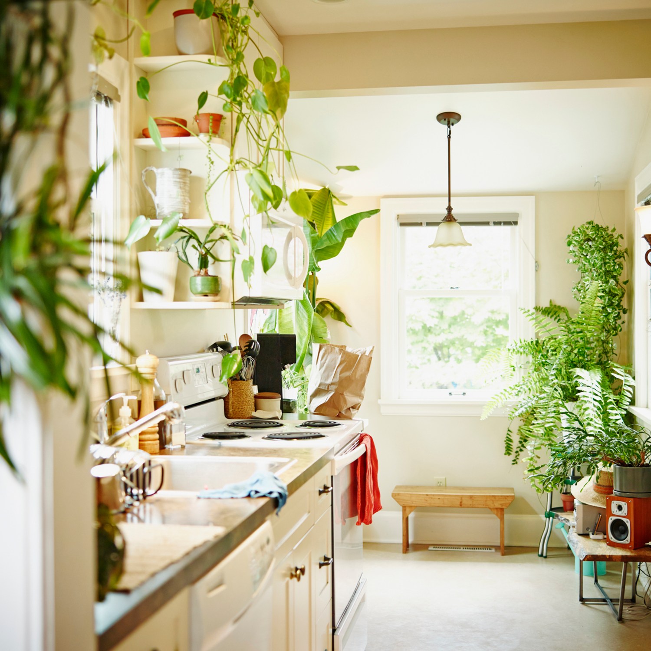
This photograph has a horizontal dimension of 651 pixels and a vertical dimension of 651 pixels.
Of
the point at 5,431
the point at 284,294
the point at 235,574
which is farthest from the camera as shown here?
the point at 284,294

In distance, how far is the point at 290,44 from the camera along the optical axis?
2998 millimetres

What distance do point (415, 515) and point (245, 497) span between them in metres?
3.28

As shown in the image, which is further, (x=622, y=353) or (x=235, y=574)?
(x=622, y=353)

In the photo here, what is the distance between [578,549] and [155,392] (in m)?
2.05

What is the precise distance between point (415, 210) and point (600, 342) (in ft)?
4.85

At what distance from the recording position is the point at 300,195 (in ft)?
6.57

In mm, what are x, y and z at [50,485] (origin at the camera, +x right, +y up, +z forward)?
(-330, -193, 840)

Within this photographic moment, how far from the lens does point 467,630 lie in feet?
10.8

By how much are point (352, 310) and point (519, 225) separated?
1258 mm

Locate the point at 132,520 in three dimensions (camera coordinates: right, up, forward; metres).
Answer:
(-0.41, -0.41, 1.47)

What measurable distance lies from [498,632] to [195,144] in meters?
2.55

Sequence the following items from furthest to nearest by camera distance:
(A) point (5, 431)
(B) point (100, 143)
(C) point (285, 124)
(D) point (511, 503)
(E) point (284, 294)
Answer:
(D) point (511, 503)
(C) point (285, 124)
(E) point (284, 294)
(B) point (100, 143)
(A) point (5, 431)

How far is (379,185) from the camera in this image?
15.2 feet

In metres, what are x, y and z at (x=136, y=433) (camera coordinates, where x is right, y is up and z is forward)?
(-0.50, -0.29, 1.86)

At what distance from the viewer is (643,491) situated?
309 centimetres

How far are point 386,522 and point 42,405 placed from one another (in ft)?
13.7

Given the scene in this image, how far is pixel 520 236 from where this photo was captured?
15.3 ft

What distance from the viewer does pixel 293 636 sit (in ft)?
6.62

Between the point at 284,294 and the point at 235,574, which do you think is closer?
the point at 235,574

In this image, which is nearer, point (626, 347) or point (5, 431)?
point (5, 431)

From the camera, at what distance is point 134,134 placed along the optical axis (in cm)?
234

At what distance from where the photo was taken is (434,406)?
15.4 feet
